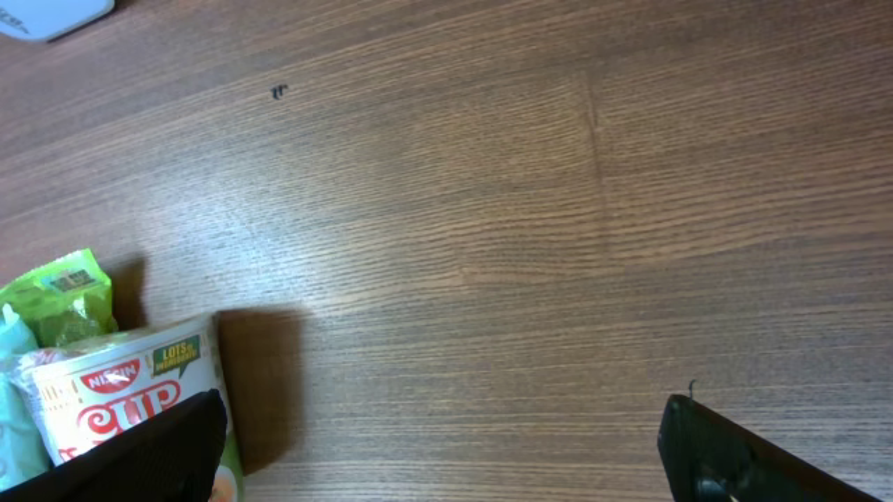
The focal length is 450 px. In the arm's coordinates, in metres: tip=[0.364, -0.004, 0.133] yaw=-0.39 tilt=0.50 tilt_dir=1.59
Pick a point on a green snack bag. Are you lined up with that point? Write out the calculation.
Green snack bag: pixel (60, 294)
Where the gripper would land: (503, 324)
Offset right in the picture ≈ -0.268 m
Offset up in the picture ≈ 0.012 m
Picture right, in the arm's axes = (cos(yaw), sin(yaw)) = (cos(-0.39), sin(-0.39)) = (0.925, -0.380)
Picture up, in the arm's axes = (-sin(yaw), cos(yaw)) = (0.380, 0.925)
Move = offset right * picture right + offset up * picture up = -0.268 * (0.925, -0.380) + 0.012 * (0.380, 0.925) = (-0.243, 0.113) m
Target = tip + move = (0.364, -0.004) + (-0.243, 0.113) = (0.121, 0.109) m
Distance to move = sqrt((-0.243)^2 + 0.113^2) = 0.268 m
Lined up (within 0.02 m)? 0.268 >= 0.02, so no
